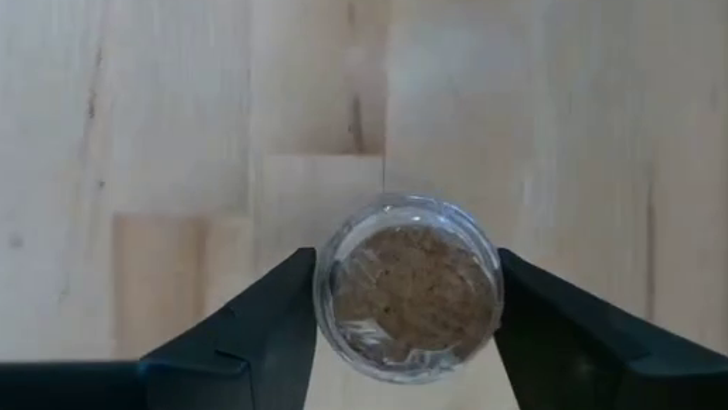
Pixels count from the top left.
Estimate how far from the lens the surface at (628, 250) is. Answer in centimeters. 14.9 centimeters
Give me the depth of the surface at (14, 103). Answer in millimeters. 138 millimeters
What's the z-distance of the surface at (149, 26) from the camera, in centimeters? 13.8 centimeters
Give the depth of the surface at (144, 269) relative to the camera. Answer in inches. 5.7 inches
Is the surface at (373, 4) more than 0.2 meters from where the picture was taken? no
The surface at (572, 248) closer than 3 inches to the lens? no
